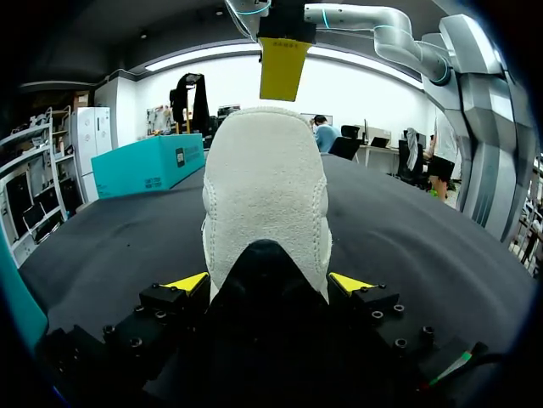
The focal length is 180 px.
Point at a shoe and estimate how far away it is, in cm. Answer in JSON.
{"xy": [265, 195], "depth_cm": 7.5}
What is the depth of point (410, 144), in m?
1.86
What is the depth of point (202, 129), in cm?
214.0
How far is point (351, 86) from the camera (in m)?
2.61
